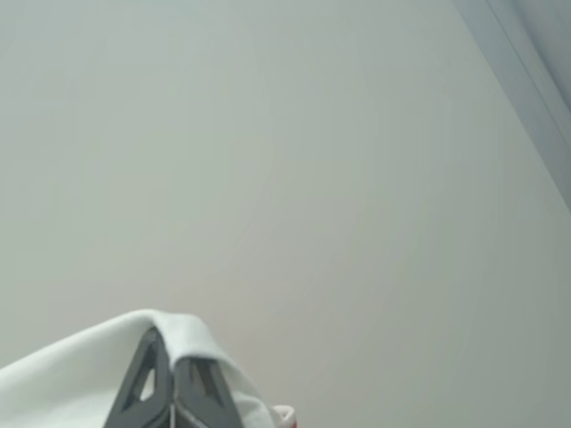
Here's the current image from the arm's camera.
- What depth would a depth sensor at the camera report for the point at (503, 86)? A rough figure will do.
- 17 in.
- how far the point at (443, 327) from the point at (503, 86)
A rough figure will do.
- 8 in.
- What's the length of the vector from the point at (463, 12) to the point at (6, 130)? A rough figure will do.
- 18 in.
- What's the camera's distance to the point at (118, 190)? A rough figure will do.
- 19 in.
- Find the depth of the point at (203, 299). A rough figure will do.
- 19 in.
